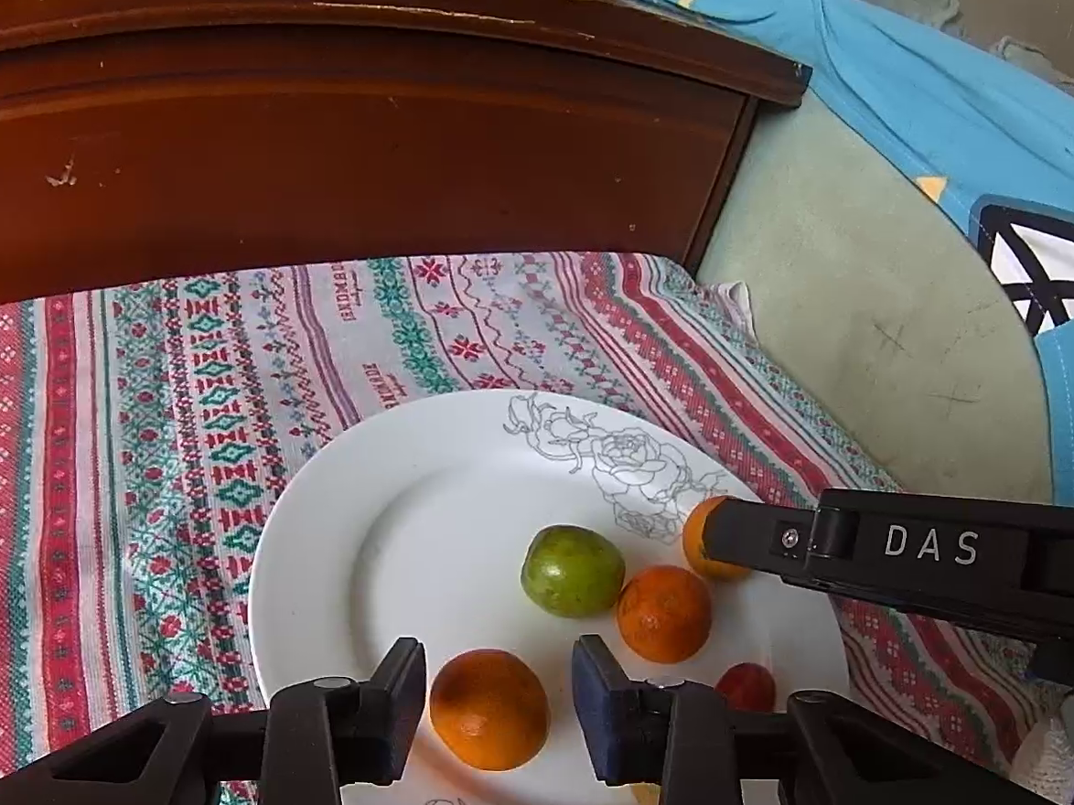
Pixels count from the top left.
the green fruit width	3.3 cm
the green fruit camera range	21.0 cm
